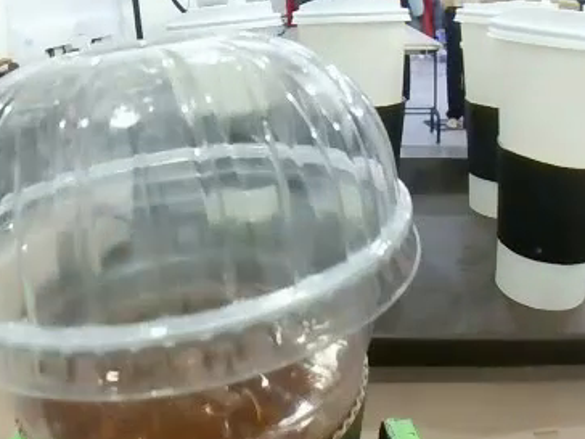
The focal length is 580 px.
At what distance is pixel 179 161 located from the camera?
7.6 centimetres

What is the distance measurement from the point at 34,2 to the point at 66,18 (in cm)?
15.3

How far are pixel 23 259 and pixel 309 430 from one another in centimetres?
5.1

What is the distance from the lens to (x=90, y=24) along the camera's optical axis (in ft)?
7.058

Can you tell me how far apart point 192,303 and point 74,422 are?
1.09 inches

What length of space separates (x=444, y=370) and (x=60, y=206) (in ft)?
0.836

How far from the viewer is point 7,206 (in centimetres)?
7.5

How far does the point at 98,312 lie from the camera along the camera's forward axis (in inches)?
2.88

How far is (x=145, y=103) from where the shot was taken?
0.076 metres

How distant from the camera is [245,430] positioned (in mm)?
82

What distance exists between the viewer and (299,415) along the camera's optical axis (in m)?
0.086

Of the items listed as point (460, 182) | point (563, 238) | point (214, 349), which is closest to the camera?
point (214, 349)

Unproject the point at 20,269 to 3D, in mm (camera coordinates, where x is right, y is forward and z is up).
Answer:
(-37, 73, -6)

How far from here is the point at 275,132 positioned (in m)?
0.079

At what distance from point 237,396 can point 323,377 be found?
14 mm

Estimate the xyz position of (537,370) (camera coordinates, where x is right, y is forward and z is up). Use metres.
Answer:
(0.132, 0.284, -0.077)

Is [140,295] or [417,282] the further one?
[417,282]

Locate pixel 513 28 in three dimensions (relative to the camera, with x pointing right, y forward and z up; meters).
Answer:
(0.116, 0.278, 0.100)

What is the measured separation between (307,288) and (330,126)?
23mm

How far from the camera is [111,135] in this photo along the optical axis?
0.075m

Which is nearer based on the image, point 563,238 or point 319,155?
point 319,155

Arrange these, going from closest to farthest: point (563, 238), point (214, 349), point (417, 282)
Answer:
point (214, 349) < point (563, 238) < point (417, 282)
